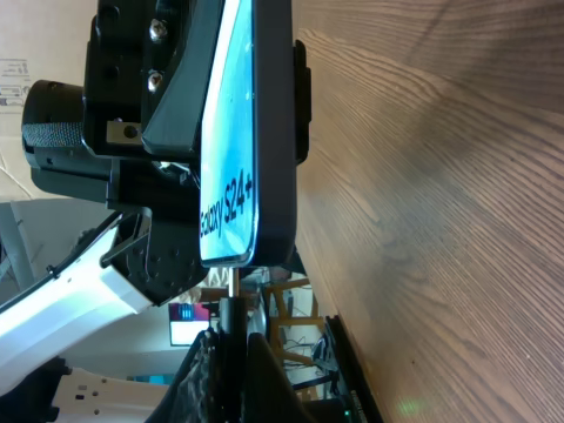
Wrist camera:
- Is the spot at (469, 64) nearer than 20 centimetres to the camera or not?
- no
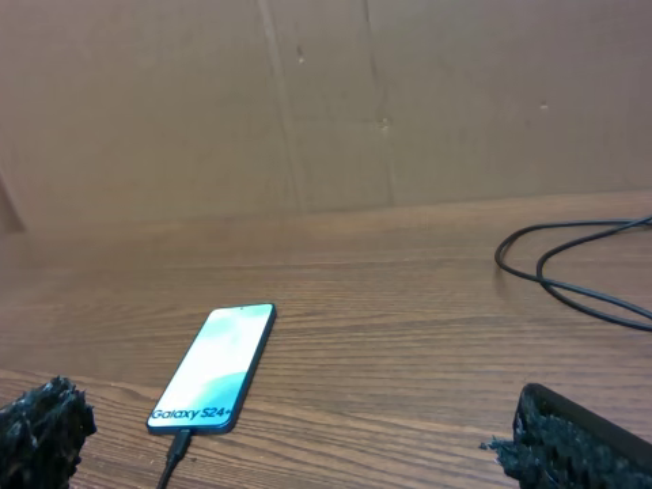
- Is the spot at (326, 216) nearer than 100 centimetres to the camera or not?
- yes
